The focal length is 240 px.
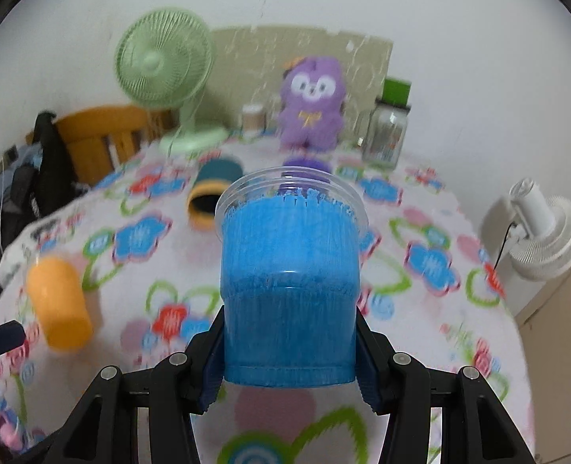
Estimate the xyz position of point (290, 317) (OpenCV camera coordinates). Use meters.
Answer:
(0.001, 0.027, 0.075)

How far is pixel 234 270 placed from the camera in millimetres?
86

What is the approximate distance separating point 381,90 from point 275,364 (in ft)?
1.975

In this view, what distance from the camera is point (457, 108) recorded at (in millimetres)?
445

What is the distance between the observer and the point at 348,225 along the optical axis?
0.095 m

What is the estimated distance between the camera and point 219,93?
54.5cm

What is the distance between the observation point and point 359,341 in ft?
0.271

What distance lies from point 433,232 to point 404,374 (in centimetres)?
30.6

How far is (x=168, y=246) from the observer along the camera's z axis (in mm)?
261

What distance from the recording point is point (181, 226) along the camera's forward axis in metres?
0.289

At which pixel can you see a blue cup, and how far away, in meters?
(291, 287), 0.077 meters

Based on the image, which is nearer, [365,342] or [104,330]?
[365,342]

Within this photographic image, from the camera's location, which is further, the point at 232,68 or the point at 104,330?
the point at 232,68

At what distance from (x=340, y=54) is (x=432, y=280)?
507 millimetres

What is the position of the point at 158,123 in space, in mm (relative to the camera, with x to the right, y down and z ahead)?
(-349, -306, 563)

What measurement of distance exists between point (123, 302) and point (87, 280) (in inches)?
2.86

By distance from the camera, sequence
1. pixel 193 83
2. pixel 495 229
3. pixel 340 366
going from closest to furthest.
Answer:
pixel 340 366 < pixel 193 83 < pixel 495 229

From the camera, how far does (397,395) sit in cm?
5.7
